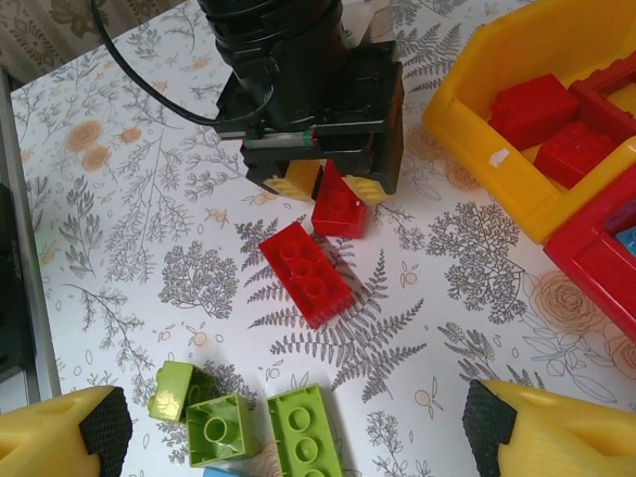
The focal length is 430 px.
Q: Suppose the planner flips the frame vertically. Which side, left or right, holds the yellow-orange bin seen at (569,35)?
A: right
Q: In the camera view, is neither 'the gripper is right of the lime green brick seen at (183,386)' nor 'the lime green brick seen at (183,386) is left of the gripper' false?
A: yes
